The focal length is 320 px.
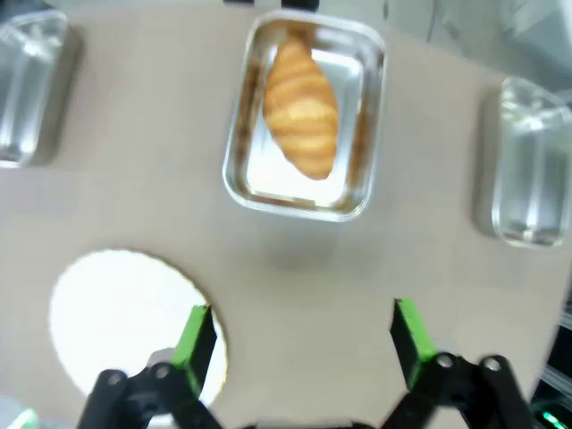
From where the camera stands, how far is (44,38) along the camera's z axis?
0.891 ft

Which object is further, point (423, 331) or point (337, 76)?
point (337, 76)

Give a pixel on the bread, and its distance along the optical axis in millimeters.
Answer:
(302, 105), 267 millimeters

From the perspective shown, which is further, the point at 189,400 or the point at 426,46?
the point at 426,46

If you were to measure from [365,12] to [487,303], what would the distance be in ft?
4.114

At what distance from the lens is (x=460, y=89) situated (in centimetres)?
31.8

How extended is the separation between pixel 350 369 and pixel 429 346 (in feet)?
0.857

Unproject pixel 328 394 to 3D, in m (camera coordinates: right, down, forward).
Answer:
(0.048, 0.198, 0.330)

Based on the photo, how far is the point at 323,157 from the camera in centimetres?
28.3

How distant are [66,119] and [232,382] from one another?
35.9 centimetres

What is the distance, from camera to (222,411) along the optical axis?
0.329 meters

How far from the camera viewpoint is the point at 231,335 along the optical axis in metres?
0.323

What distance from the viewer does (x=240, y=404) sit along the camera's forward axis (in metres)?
0.329

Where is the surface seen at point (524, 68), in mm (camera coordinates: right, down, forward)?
(1130, -725, 1113)

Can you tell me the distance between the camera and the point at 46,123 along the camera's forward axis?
0.266m

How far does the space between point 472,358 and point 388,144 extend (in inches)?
11.21

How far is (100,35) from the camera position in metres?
0.296

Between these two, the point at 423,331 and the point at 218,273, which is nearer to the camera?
the point at 423,331
